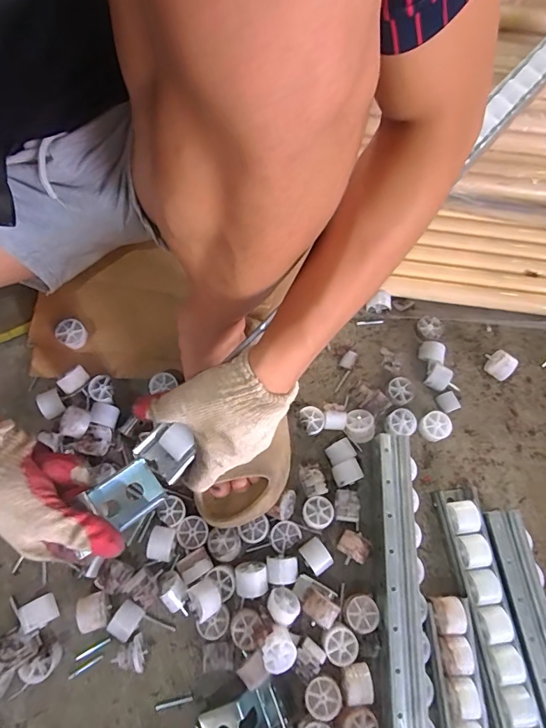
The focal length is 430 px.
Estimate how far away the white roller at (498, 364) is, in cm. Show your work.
Edges: (486, 355), (512, 374)
Physical size: about 4.3 cm
Size in pixels = sqrt((512 - 486)^2 + (374 - 355)^2) = 32 px
Depth = focal length * physical size / size in pixels = 430 * 4.3 / 32 = 57.8 cm
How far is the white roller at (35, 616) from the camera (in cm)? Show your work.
Edges: (19, 624), (57, 604)
Physical size: about 4.5 cm
Size in pixels = sqrt((57 - 19)^2 + (624 - 604)^2) = 43 px
Depth = focal length * physical size / size in pixels = 430 * 4.5 / 43 = 45.0 cm
